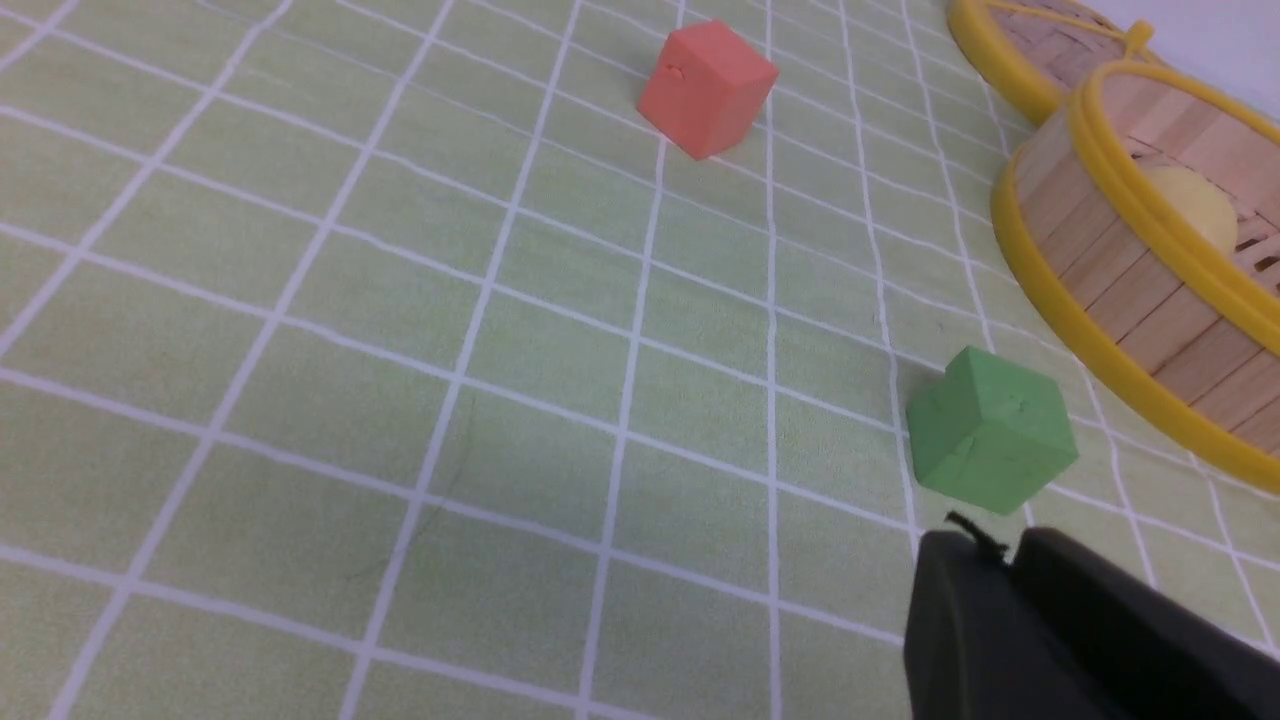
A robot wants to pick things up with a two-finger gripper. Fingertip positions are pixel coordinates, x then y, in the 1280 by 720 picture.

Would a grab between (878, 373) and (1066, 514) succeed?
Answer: Yes

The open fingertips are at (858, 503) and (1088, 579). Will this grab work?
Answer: No

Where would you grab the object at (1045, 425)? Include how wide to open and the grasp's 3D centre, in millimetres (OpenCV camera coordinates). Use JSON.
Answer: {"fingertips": [[862, 414], [1070, 481]], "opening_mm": 83, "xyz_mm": [108, 26, 302]}

